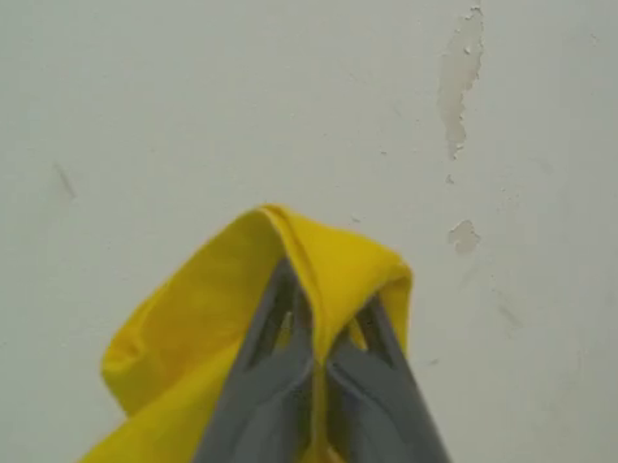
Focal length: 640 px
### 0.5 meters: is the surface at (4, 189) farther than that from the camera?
No.

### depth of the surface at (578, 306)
Around 0.326 meters.

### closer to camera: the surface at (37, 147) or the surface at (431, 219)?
The surface at (37, 147).

